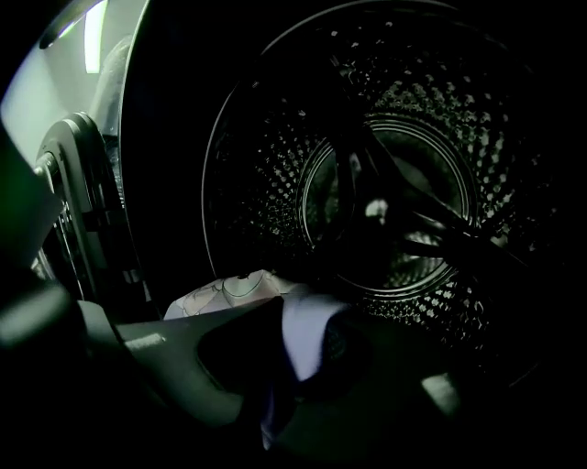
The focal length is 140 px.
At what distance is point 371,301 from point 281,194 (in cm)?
42.7

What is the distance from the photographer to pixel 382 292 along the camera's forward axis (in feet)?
1.182

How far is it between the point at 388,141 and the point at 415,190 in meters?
0.139

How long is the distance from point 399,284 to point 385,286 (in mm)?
42

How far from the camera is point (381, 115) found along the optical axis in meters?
0.255

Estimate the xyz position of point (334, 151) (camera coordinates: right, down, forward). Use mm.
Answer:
(127, -241, 369)

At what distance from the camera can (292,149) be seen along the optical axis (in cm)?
32.9

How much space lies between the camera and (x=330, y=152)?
379 millimetres

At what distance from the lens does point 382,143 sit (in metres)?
0.276

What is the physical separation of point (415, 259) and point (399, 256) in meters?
0.048

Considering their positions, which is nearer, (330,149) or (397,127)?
(397,127)

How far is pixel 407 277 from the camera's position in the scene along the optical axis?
0.323m

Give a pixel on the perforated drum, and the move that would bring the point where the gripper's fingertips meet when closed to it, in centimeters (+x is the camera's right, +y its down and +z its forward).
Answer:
[394,183], offset (26.6, -17.5, 18.3)

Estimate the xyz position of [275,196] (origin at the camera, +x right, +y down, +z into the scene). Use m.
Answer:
(-0.045, -0.103, 0.386)

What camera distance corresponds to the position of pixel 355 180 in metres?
0.359

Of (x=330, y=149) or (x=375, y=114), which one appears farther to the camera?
(x=330, y=149)

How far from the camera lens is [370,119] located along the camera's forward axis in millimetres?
273
